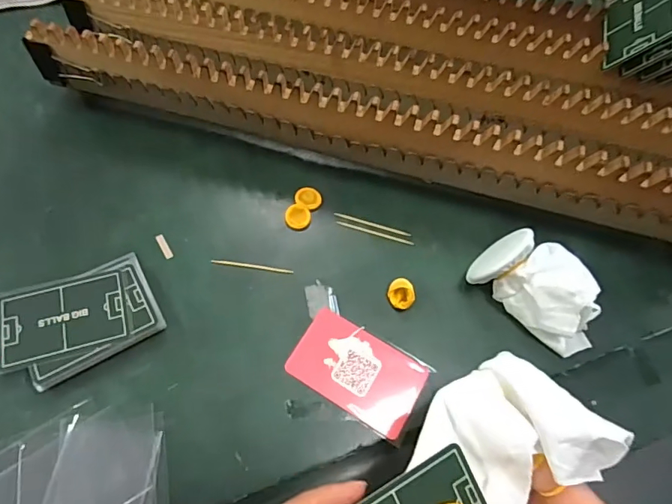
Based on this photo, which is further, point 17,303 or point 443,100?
point 443,100

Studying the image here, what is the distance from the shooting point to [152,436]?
284mm

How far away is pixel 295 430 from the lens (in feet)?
0.978

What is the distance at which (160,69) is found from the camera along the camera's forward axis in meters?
0.341

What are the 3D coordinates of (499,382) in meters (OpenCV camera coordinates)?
(0.083, 0.067, 0.249)

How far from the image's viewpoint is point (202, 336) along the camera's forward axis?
317 millimetres

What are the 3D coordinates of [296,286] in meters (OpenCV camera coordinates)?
(-0.030, 0.025, 0.344)

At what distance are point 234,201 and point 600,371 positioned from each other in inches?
11.79

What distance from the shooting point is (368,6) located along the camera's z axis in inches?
15.27

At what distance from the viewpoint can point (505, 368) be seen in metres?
0.253

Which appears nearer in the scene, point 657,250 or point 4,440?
point 4,440

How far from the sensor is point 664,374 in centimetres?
35.7

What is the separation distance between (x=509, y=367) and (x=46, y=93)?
436 millimetres

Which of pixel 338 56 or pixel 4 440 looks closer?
pixel 4 440

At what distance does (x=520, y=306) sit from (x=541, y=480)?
5.16 inches

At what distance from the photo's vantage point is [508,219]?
384mm

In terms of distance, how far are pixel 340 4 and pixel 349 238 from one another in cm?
19.8

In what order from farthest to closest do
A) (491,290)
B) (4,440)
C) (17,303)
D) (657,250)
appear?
(657,250) > (491,290) > (17,303) > (4,440)

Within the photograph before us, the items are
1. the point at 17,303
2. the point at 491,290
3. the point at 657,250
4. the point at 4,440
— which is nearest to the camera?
the point at 4,440

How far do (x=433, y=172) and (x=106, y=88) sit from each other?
0.278 metres

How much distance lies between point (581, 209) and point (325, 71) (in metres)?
0.221

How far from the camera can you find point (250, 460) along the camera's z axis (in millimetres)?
287

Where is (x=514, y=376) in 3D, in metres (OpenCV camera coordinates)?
(0.091, 0.064, 0.247)
